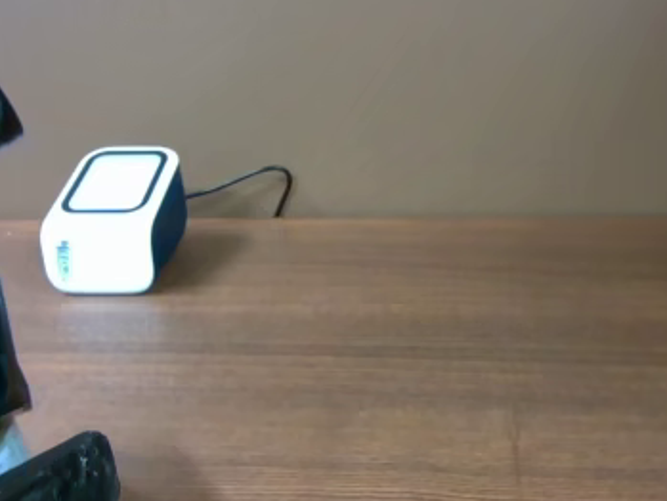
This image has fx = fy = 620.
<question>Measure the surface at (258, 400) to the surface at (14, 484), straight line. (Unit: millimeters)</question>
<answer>328</answer>
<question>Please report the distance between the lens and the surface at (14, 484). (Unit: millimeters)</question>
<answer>80</answer>
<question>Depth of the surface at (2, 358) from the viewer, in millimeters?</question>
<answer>272</answer>
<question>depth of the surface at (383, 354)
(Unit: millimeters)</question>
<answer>433</answer>
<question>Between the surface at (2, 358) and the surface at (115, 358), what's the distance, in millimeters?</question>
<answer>186</answer>
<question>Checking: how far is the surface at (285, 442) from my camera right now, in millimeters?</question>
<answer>365</answer>
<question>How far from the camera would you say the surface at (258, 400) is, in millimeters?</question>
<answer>401</answer>
